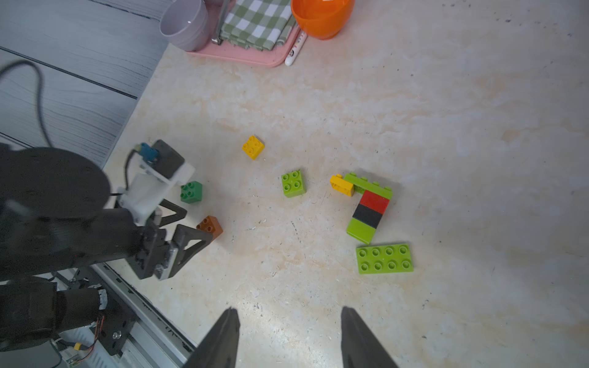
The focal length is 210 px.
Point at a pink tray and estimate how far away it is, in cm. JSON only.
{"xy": [225, 51], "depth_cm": 45.8}
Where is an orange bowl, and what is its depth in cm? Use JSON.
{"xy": [320, 26], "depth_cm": 33.8}
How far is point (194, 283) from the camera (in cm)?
35.1
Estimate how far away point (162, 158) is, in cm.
24.6
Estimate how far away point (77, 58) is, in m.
0.475
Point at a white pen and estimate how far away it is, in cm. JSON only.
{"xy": [289, 60], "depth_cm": 39.0}
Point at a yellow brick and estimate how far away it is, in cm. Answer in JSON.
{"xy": [344, 187], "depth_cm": 27.9}
